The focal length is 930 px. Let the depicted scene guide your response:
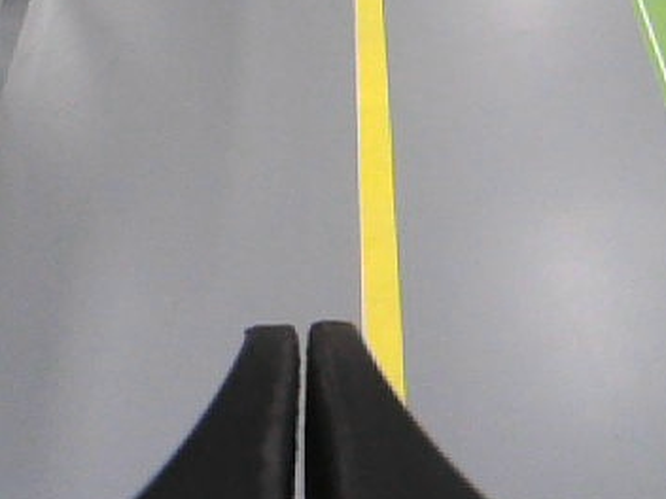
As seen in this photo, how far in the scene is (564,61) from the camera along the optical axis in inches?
64.11

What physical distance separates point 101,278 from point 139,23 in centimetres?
60.3

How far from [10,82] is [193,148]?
40.7cm

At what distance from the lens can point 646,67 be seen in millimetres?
1614

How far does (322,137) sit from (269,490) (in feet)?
4.860

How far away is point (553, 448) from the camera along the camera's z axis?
1.200 meters

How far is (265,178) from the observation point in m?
1.499

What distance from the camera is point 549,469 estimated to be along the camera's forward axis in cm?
118.4

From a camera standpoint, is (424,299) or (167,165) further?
(167,165)

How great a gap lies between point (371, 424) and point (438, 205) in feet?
4.470

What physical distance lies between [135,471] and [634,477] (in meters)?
0.611

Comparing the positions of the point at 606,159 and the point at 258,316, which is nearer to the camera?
the point at 258,316

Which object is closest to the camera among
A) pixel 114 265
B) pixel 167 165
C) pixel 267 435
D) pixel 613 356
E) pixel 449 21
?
pixel 267 435

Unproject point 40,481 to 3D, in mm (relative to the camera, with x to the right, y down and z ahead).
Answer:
(-369, 291, 1209)

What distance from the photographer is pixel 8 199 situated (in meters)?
1.505

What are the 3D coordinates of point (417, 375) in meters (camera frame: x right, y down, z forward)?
(0.111, 0.165, 1.269)

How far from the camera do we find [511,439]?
120.9 centimetres

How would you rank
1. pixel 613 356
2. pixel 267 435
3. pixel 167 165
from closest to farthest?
pixel 267 435 < pixel 613 356 < pixel 167 165

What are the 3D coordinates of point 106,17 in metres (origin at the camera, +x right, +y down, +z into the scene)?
(-0.440, -0.452, 1.780)

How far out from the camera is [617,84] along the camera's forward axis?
1.590 m

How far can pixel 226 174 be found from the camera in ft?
4.942

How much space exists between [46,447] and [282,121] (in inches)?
25.48
